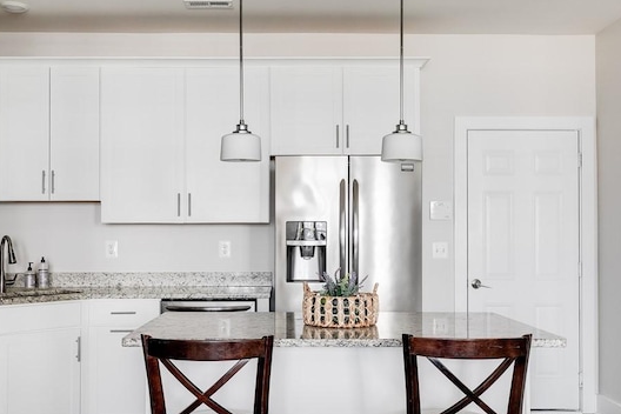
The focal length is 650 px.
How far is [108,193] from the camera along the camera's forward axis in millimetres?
4206

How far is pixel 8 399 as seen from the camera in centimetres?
363

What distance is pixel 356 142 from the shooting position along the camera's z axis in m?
4.22

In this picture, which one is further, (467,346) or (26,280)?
(26,280)

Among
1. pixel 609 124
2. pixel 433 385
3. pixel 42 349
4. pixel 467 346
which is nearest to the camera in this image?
pixel 467 346

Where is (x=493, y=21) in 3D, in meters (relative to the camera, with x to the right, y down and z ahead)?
(1.21, -1.22, 4.32)

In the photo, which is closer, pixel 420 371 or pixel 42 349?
pixel 420 371

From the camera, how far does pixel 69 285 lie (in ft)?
14.7

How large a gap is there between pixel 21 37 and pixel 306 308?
10.4 feet

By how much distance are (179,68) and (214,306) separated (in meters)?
1.57

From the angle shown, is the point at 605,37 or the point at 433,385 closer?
the point at 433,385

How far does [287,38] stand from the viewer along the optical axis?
461cm

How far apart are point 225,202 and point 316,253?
724 mm

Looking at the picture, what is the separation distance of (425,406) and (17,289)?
2.92m

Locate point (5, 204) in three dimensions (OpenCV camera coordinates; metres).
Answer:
(-2.11, -0.02, 4.47)

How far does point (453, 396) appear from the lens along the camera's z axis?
2578 millimetres

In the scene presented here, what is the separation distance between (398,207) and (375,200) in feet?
0.46

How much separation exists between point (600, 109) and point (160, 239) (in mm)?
3207

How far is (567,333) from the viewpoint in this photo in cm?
457

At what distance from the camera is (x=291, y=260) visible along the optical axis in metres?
3.97

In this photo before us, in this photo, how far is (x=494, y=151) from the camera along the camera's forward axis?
4.61m

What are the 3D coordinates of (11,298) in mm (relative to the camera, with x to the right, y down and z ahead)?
(-1716, 522, 3704)

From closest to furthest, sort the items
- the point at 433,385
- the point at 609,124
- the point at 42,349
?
the point at 433,385
the point at 42,349
the point at 609,124
